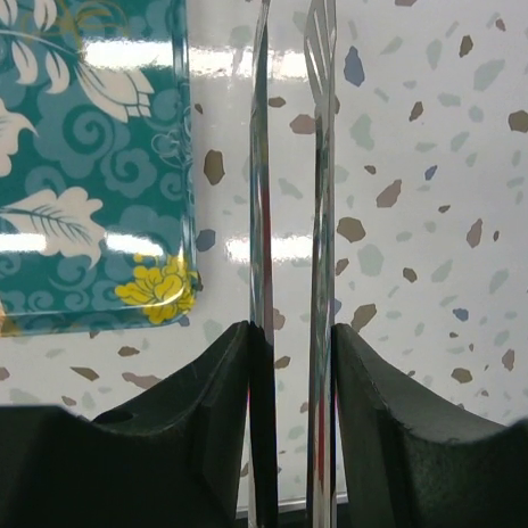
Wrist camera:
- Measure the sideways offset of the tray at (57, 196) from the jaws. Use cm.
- 13.4 cm left.
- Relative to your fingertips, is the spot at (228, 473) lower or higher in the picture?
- Lower.
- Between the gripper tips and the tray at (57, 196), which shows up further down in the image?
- The gripper tips.
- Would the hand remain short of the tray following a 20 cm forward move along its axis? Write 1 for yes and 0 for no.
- 0
